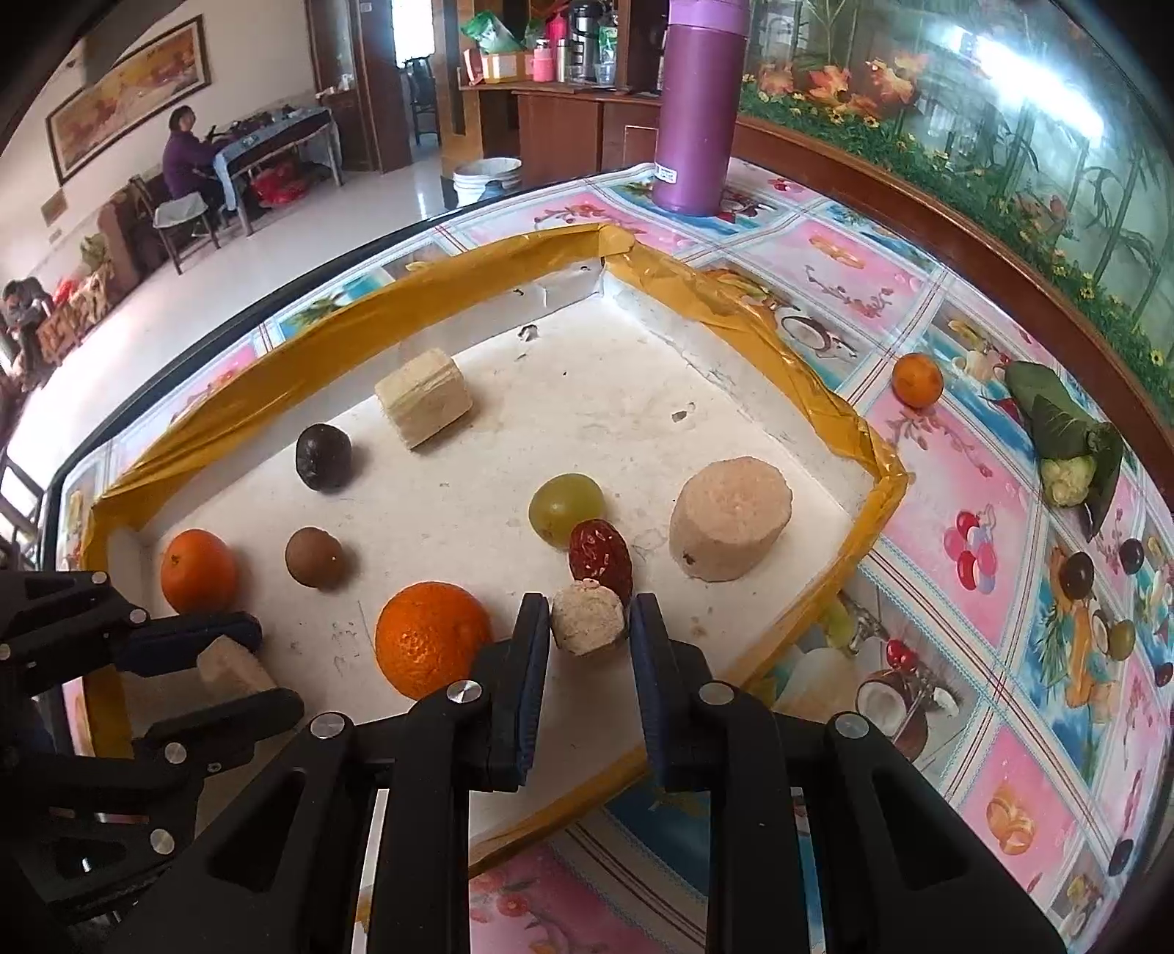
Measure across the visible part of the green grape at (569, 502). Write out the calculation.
True span ≈ 2.5 cm
Edges: (536, 532), (593, 481)
Apparent span = √((593 - 536)² + (532 - 481)²) = 76 px
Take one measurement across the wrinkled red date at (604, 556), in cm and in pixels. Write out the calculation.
True span ≈ 2.1 cm
Edges: (569, 539), (632, 571)
Apparent span = √((632 - 569)² + (571 - 539)²) = 71 px
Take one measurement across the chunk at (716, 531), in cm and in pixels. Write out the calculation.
True span ≈ 4.4 cm
Edges: (689, 574), (763, 461)
Apparent span = √((763 - 689)² + (574 - 461)²) = 135 px
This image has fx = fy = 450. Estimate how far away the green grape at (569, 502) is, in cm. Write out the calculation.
Depth = focal length · true span / apparent span = 450 · 2.5 / 76 = 14.8 cm
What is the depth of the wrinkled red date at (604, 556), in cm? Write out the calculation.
Depth = focal length · true span / apparent span = 450 · 2.1 / 71 = 13.3 cm
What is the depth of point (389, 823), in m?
0.045
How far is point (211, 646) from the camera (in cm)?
10.2
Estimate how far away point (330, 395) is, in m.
0.178
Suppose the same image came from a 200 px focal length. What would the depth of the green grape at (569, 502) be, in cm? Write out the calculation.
Depth = focal length · true span / apparent span = 200 · 2.5 / 76 = 6.6 cm
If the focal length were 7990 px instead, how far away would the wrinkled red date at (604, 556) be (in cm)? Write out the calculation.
Depth = focal length · true span / apparent span = 7990 · 2.1 / 71 = 236.3 cm
